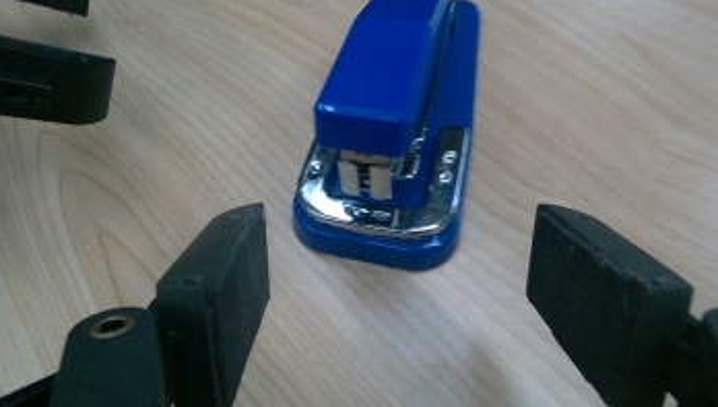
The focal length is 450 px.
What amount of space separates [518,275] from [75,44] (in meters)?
0.238

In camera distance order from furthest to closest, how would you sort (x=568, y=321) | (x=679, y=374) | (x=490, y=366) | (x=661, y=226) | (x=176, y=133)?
(x=176, y=133), (x=661, y=226), (x=490, y=366), (x=568, y=321), (x=679, y=374)

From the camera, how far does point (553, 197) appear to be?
0.159m

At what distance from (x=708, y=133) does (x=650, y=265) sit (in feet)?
0.438

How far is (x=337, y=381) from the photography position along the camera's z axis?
130 mm

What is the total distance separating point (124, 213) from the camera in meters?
0.169

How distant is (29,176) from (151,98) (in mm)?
58

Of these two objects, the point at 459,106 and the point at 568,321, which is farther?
the point at 459,106

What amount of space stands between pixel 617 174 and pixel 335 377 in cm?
12.3

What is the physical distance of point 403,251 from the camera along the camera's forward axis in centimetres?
14.2

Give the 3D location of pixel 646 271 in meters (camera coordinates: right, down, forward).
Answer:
(0.047, 0.011, 0.072)

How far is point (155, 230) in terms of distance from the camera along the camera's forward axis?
0.164 meters

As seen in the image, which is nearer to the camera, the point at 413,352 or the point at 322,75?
the point at 413,352

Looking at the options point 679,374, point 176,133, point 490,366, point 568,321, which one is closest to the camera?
point 679,374

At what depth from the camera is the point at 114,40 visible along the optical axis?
228mm

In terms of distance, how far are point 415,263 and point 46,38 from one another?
0.226 meters

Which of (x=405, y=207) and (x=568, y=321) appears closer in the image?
(x=568, y=321)

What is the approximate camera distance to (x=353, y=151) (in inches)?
4.49

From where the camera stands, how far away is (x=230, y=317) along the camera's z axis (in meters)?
0.075

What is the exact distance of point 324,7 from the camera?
0.230 metres

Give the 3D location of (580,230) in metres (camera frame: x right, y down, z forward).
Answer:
(0.043, 0.005, 0.087)

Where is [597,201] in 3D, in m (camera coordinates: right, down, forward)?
(0.084, -0.001, 0.156)
